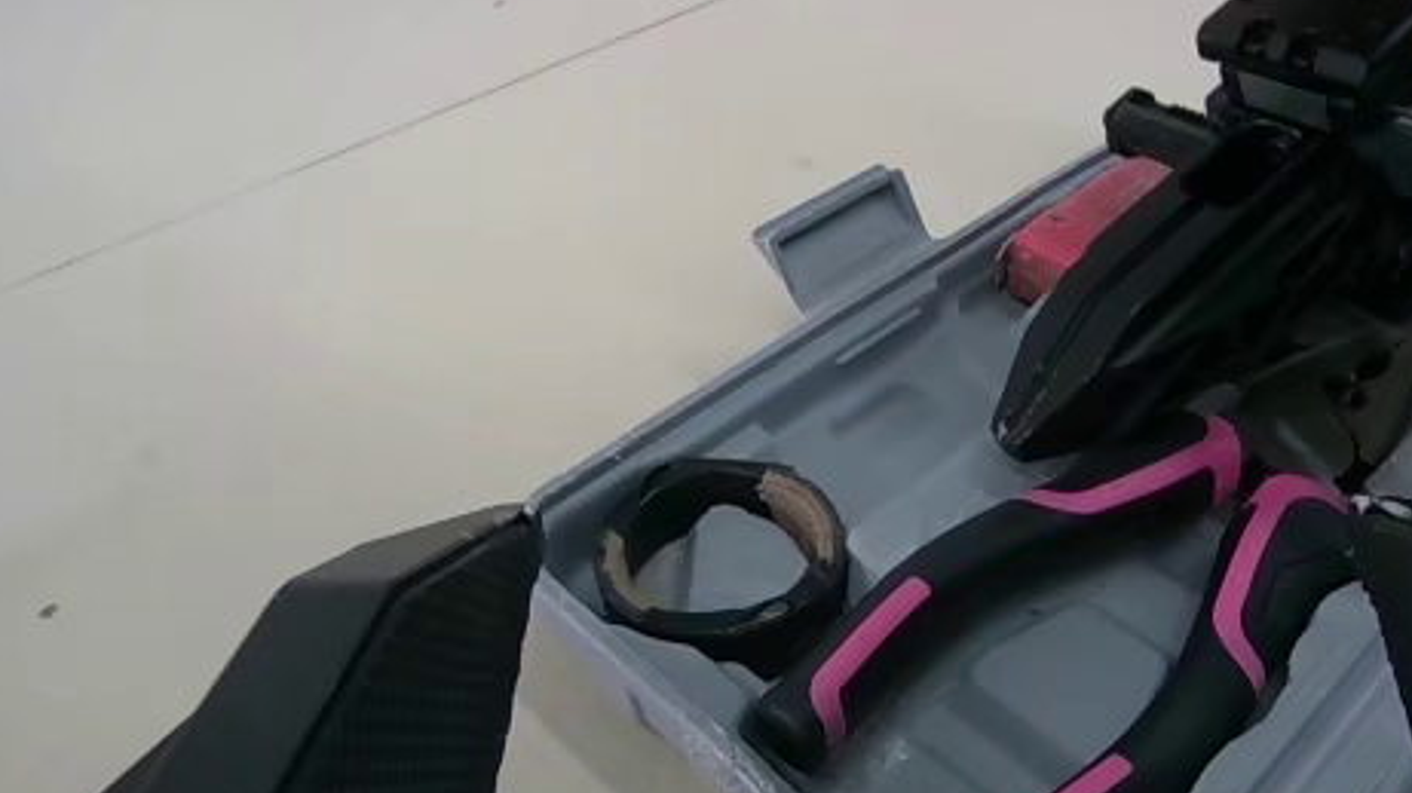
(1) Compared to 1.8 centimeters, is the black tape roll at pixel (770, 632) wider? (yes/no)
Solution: Yes
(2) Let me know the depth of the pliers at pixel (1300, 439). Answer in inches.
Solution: 8.4 inches.
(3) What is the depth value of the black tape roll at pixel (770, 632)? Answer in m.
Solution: Estimated at 0.193 meters.
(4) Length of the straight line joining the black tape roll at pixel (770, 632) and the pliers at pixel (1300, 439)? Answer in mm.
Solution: Roughly 99 millimeters in a straight line.
